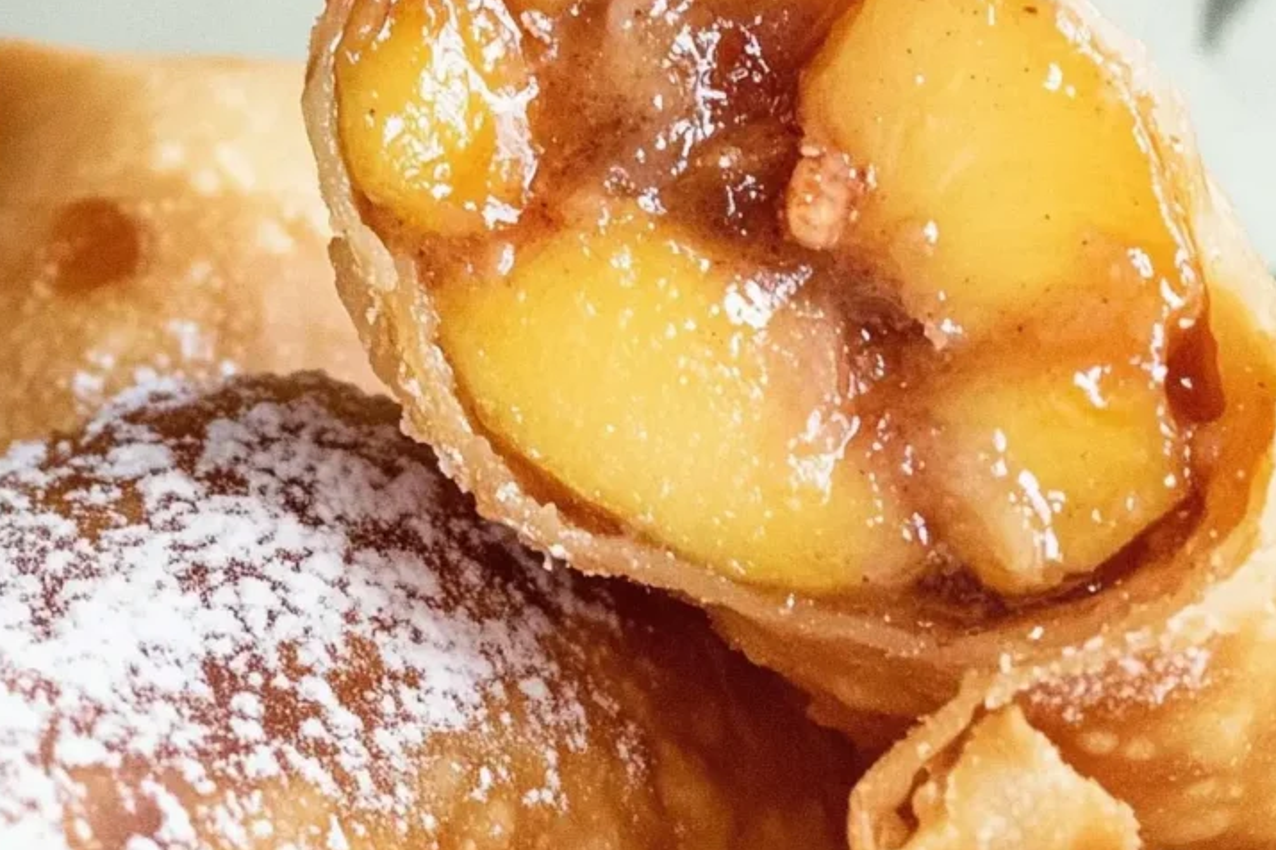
**Find the depth of the golden fried wrapper near 113,259.
a) 11.6 cm
b) 20.9 cm
c) 6.5 cm**
b) 20.9 cm

**Work out how far the surface at 887,386 is from the camera's viewpoint.
a) 47.3 cm
b) 81.9 cm
c) 27.3 cm
d) 15.7 cm**
d) 15.7 cm

**What's the z-distance of the glossy peach chunk near 684,402 from the camera?
a) 28.5 cm
b) 15.6 cm
c) 8.5 cm**
b) 15.6 cm

**Distance of the golden fried wrapper near 113,259 relative to the glossy peach chunk near 684,402?
a) 14.9 cm
b) 3.1 cm
c) 6.8 cm**
c) 6.8 cm

**How far away from the viewer does the folded wrapper end sit?
a) 15.1 cm
b) 31.2 cm**
a) 15.1 cm

**What is the distance between the camera and the surface at 438,804?
a) 15.6 cm
b) 26.0 cm**
a) 15.6 cm

